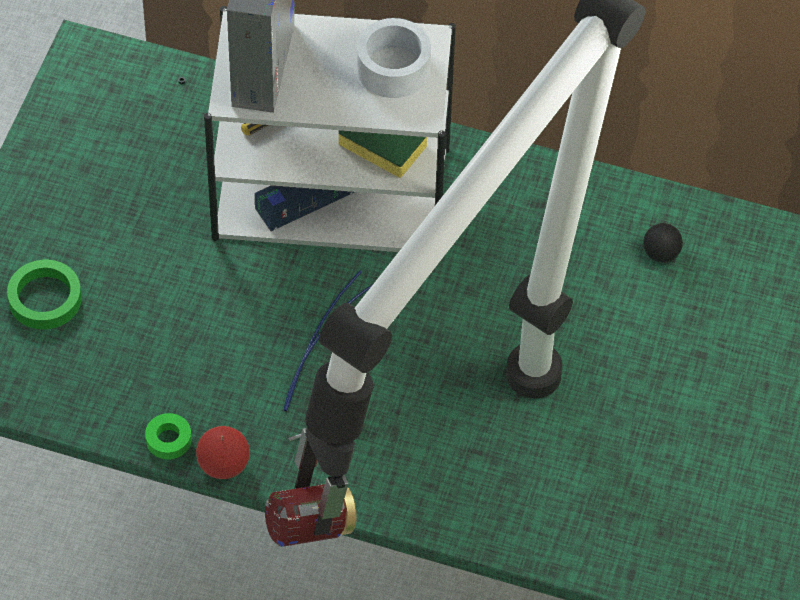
Compute the depth difference, pixel <562, 18> minus pixel <576, 16>. Answer in feet. Answer in JSON.

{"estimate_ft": 3.4}

What's the depth to the ball at <663, 242> in feet? Answer in JSON.

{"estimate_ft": 14.1}

Are the camera and pixel <87, 29> separated by more than 10 feet? Answer in JSON.

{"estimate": true}

